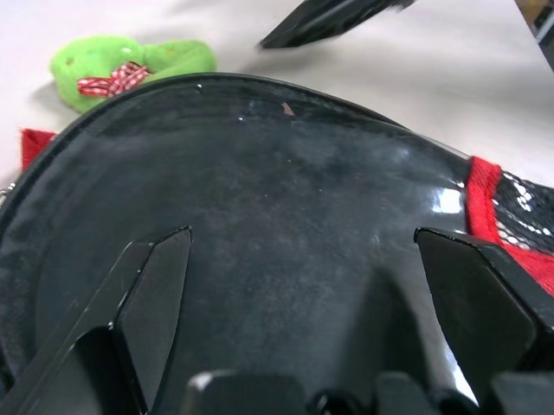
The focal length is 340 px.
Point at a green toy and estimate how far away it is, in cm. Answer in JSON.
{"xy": [97, 55], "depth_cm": 19.1}
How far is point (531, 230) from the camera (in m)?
0.132
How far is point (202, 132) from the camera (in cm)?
14.6
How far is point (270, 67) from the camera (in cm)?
22.0
